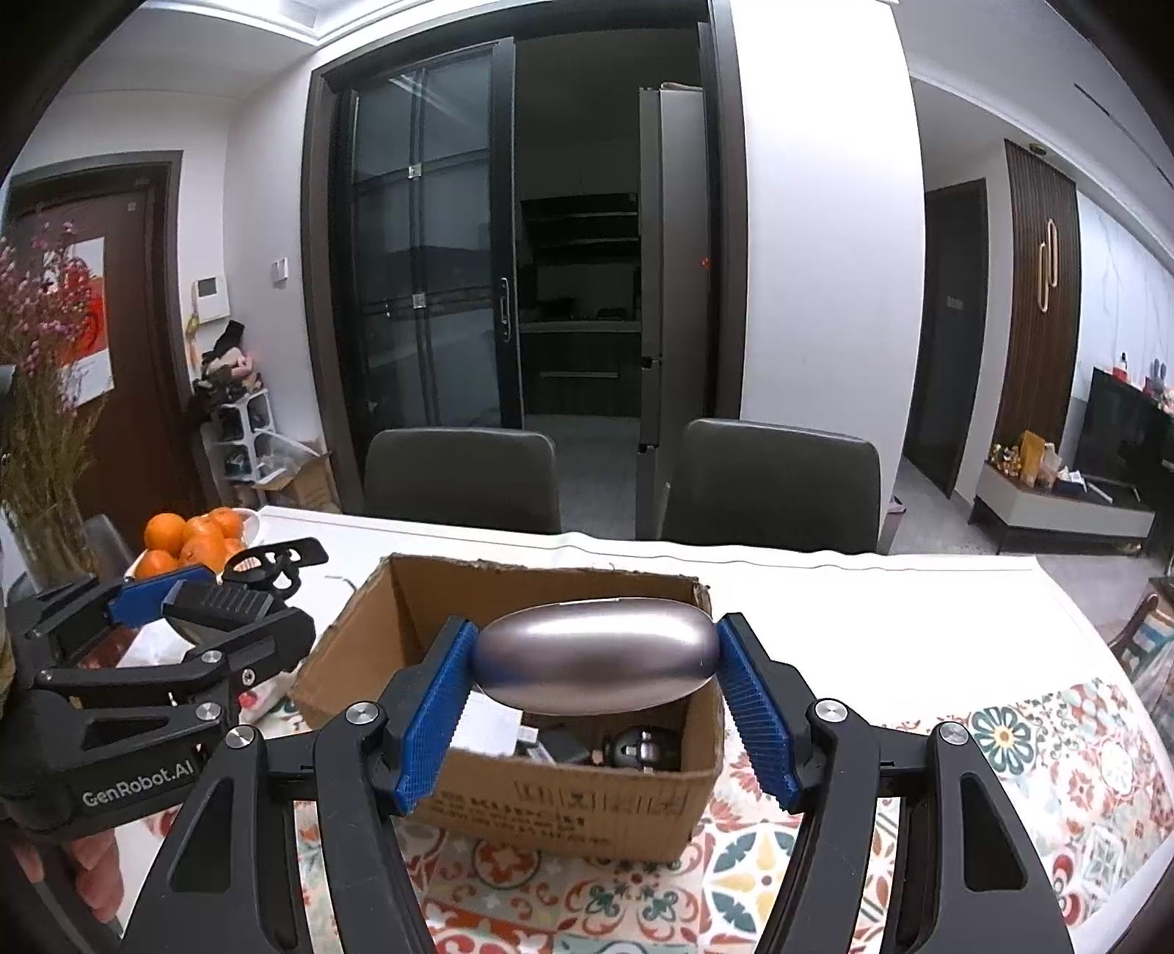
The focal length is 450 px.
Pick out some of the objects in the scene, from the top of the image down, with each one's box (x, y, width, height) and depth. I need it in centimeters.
1. gray refrigerator: [635, 84, 75, 455]; 124.1 cm
2. dark gray chair: [660, 419, 220, 135]; 73.7 cm
3. dark gray chair: [365, 428, 196, 106]; 69.6 cm
4. brown cardboard box: [280, 455, 60, 58]; 159.2 cm
5. orange fruit: [207, 507, 37, 33]; 51.7 cm
6. brown cardboard box: [291, 556, 432, 306]; 31.0 cm

